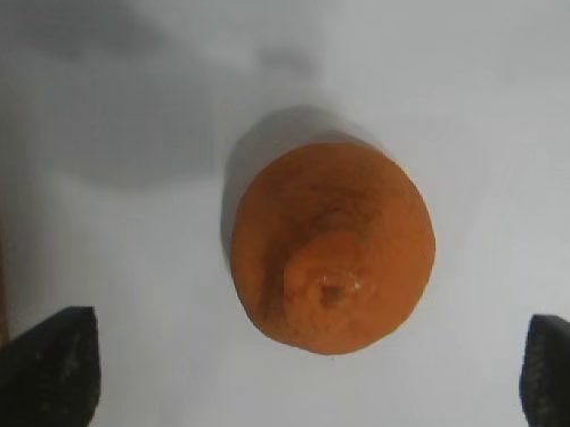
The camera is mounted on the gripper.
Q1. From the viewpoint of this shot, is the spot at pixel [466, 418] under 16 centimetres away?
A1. nope

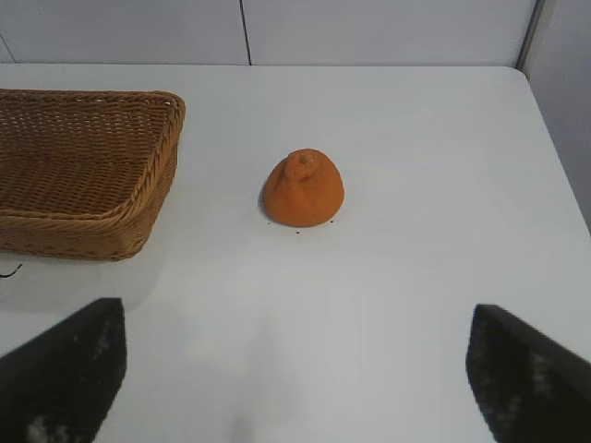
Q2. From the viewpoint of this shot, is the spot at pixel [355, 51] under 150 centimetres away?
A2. yep

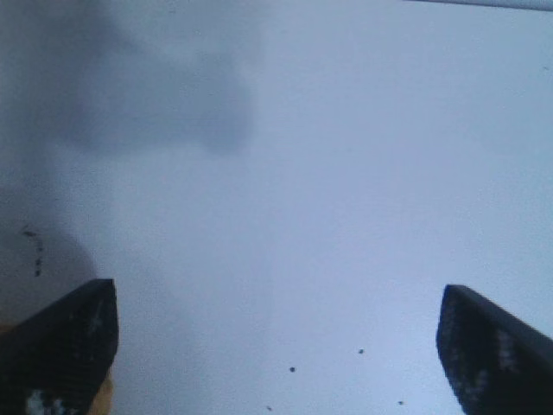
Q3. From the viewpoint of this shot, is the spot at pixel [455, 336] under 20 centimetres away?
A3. yep

